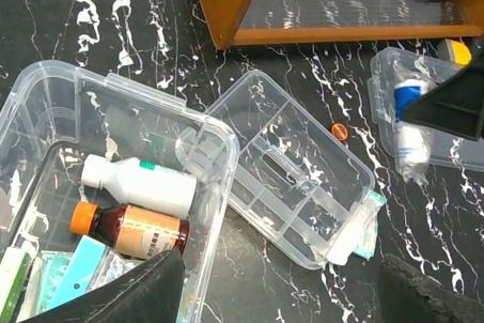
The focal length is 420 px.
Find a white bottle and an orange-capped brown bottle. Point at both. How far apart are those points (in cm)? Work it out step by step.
White bottle: pixel (135, 181), depth ≈ 38.0 cm
Orange-capped brown bottle: pixel (139, 232), depth ≈ 36.5 cm
Difference across the image ≈ 4.7 cm
Depth difference = 38.0 - 36.5 = 1.5 cm
Total distance = √(difference across the image² + depth difference²) = √(4.7² + 1.5²) = 4.9 cm
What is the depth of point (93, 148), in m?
0.413
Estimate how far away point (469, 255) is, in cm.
57.7
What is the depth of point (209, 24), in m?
0.502
